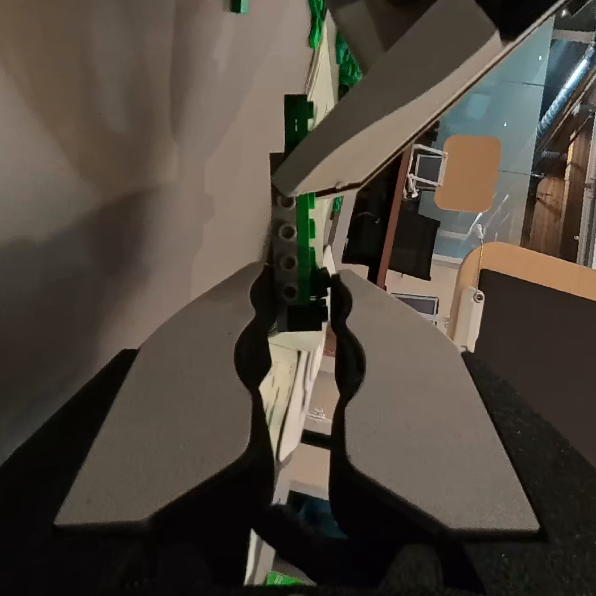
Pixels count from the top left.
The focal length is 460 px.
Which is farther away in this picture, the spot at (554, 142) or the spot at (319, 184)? The spot at (554, 142)
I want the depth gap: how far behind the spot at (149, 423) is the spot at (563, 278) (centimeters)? 44.4 centimetres
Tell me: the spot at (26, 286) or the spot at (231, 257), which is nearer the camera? The spot at (26, 286)
